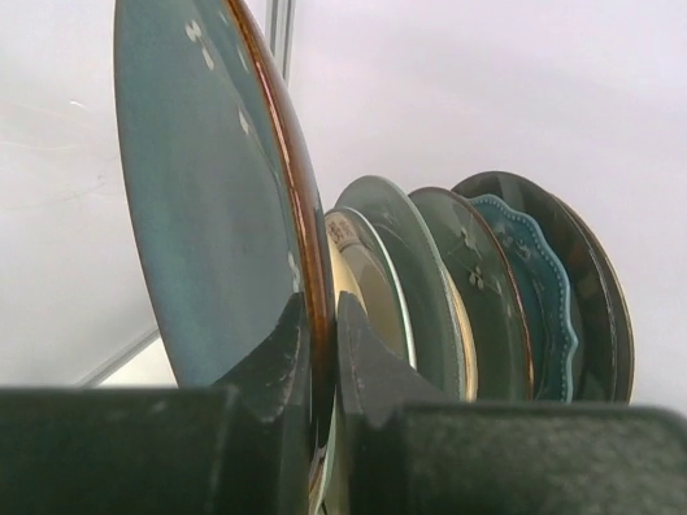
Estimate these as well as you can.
Operator: What's the camera's distance to point (603, 197)? Give it in cm.
Robot: 63.7 cm
Operator: How far does point (352, 108) sit from point (98, 205)? Give it in cm.
Robot: 38.1 cm
Operator: what is distance of point (409, 257) to the camera
Give it in cm.
Robot: 28.4 cm
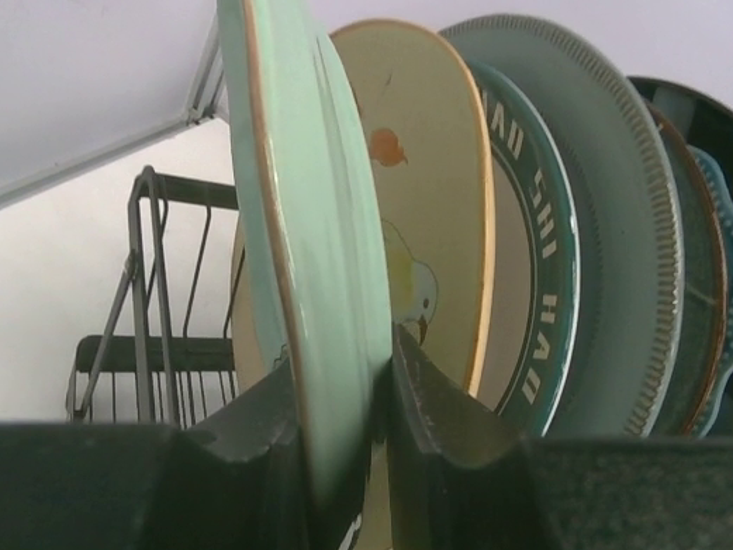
Operator: What's the camera's distance to point (341, 494)? Give it in cm.
Robot: 10.1 cm
Operator: How far does point (521, 320) sit from point (571, 393)? Give it in cm.
Robot: 2.8 cm
Operator: what is distance of point (18, 21) to the camera
Give it in cm.
Robot: 45.8 cm
